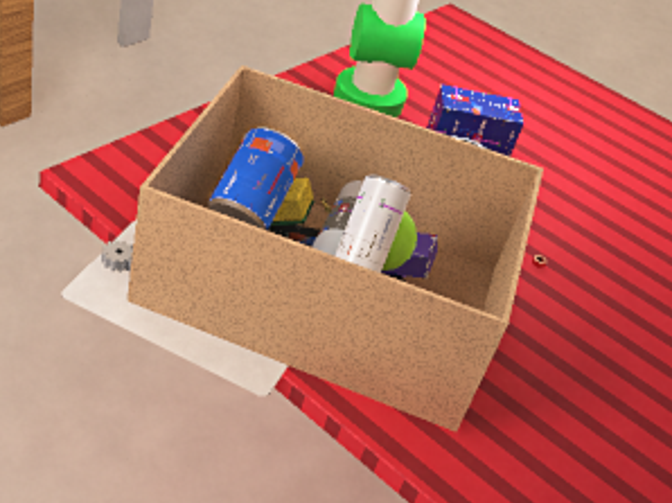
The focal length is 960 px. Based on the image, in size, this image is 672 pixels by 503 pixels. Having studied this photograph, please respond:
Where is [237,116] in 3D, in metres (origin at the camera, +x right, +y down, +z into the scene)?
(-0.131, -0.180, 1.266)

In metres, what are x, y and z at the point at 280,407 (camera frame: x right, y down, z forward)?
(-0.118, 0.327, 2.025)

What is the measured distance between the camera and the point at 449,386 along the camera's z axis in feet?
3.390

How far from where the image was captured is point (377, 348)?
1031 mm

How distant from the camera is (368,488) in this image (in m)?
1.924

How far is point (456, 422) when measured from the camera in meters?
1.062

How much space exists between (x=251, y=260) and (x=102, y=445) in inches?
38.84

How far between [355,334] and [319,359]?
6.2 cm

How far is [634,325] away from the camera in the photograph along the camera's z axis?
4.189 feet

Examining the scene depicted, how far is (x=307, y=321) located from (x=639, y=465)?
1.314 feet

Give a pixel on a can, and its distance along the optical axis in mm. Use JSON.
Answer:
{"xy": [373, 222], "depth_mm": 1031}

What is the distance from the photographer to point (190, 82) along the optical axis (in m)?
2.893

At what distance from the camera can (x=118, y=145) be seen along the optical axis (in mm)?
1322

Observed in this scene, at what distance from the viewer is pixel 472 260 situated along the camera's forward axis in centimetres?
129.6

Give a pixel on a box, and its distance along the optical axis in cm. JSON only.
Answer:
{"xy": [476, 118], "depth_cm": 144.1}
